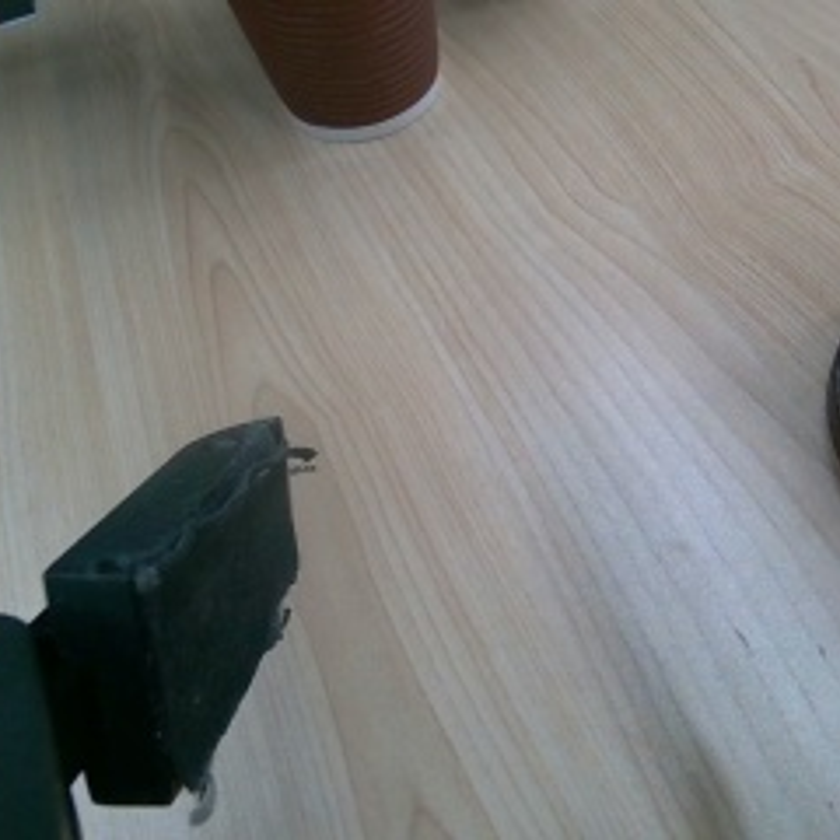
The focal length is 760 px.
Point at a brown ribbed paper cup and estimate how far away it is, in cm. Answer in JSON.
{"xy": [348, 50], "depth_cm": 26.0}
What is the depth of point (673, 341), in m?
0.22
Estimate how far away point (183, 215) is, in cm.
27.5
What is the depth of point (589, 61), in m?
0.30
